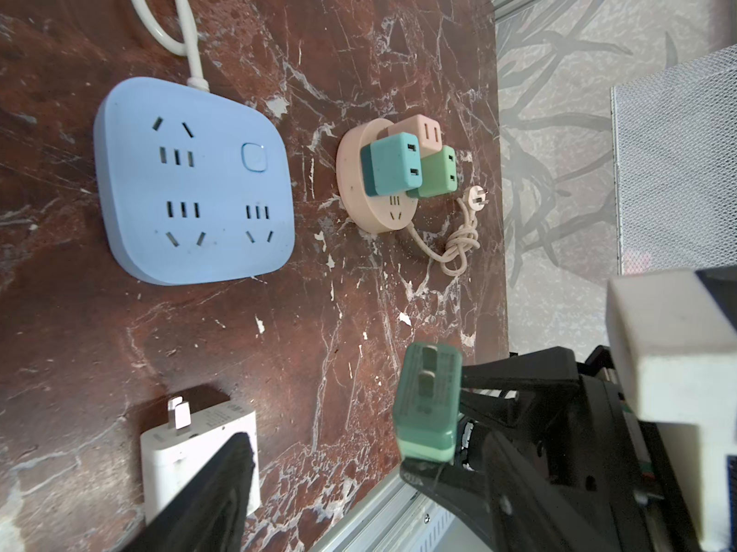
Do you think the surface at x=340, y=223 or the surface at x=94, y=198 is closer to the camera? the surface at x=94, y=198
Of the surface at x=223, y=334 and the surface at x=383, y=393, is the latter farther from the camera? yes
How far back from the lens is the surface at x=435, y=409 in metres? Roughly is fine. ~0.13 m
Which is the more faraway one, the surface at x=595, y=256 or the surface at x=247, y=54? the surface at x=595, y=256
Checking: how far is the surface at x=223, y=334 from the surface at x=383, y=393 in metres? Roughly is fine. ~0.19 m
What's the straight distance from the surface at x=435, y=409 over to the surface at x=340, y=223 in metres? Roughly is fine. ~0.20 m
